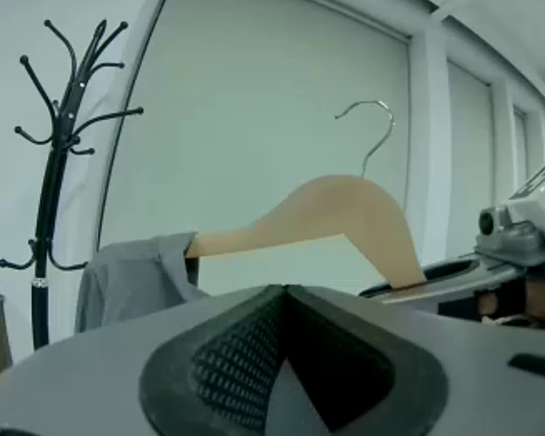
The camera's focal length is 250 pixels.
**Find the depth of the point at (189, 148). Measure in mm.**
1055 millimeters

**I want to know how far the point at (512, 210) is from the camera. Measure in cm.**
14.3 centimeters

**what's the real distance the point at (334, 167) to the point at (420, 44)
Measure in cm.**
107.1 centimeters

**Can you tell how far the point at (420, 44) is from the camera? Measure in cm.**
122.9 centimeters

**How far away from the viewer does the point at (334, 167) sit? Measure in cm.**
124.3 centimeters

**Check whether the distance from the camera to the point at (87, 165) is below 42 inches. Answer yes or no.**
Yes

